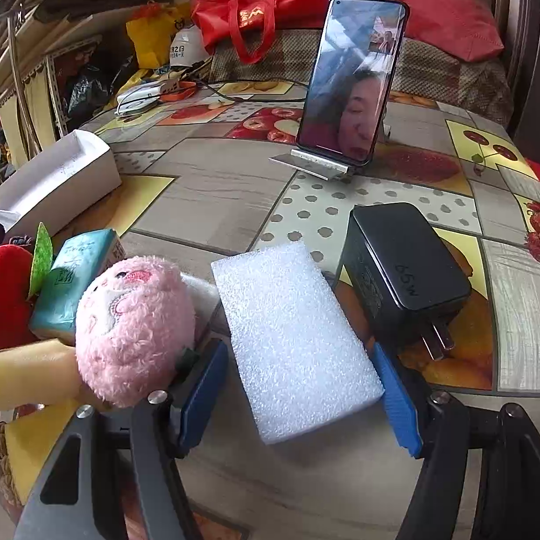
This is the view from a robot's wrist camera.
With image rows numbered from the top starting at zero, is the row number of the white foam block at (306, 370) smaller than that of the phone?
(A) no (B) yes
(A)
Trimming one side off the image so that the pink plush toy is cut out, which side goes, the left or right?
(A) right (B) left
(B)
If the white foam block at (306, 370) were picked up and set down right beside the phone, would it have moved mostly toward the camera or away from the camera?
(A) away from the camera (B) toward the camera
(A)
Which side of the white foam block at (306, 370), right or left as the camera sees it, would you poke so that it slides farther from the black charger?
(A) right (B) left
(A)
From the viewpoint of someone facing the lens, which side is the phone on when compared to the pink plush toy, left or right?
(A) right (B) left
(B)
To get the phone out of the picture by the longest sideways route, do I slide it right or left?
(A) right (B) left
(B)
